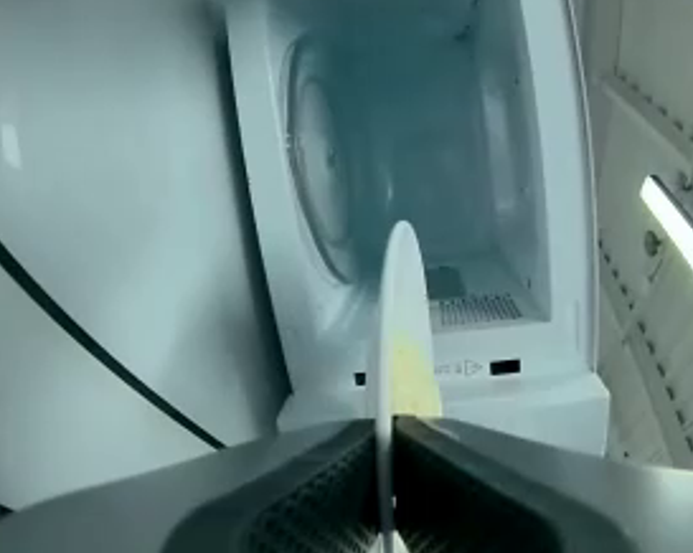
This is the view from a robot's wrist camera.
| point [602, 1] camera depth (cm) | 230.5 |
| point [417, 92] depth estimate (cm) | 44.3 |
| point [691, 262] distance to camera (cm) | 176.0 |
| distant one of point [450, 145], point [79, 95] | point [450, 145] |
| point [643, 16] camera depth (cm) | 202.0 |
